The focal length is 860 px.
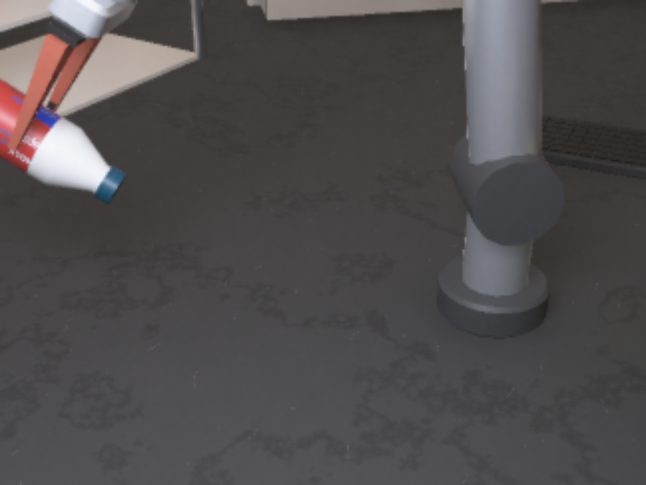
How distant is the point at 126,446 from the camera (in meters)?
0.68

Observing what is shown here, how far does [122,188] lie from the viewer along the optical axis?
107.1cm

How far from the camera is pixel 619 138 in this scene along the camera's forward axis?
114.5 cm

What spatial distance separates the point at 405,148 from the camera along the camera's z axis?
3.822 ft

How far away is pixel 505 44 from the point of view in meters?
0.67

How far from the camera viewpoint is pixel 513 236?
748 mm

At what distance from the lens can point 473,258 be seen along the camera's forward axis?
0.79m

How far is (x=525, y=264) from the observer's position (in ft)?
2.59
